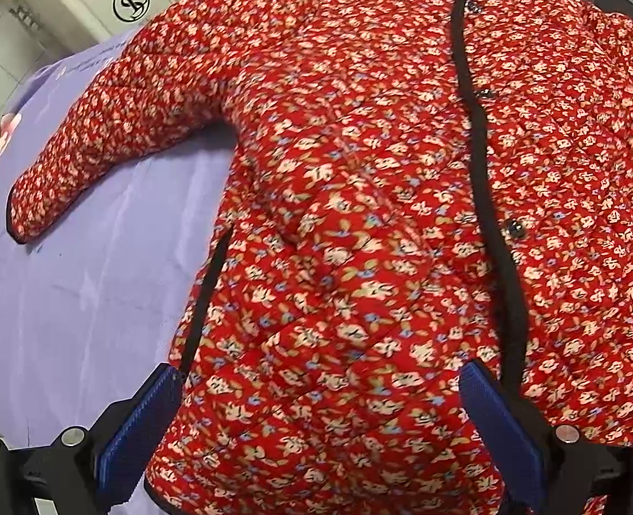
Question: Point to a lilac floral sheet.
Answer: 57,311

Question: Tell me the distance from the camera to pixel 61,306. (Unit: metres)
Answer: About 0.292 m from the camera.

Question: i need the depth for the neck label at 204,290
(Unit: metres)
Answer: I can't see the neck label here.

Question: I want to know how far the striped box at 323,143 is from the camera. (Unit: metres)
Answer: I'd need a view that shows the striped box, and this one doesn't.

